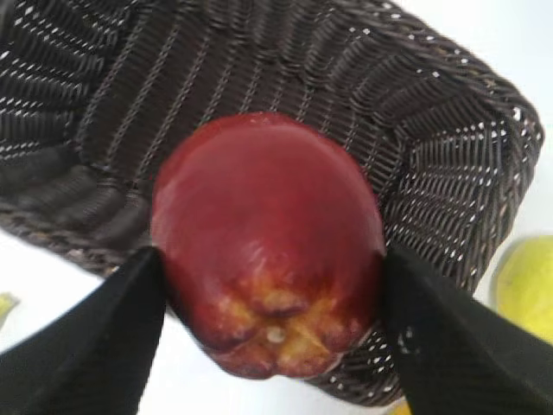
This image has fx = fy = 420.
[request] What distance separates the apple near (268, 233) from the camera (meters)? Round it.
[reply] around 0.10 meters
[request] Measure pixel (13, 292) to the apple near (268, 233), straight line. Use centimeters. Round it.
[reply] around 29 centimeters
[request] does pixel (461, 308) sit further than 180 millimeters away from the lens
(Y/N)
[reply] N
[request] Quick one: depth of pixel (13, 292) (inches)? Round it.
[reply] around 12 inches
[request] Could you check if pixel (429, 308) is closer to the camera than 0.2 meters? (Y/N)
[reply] Y
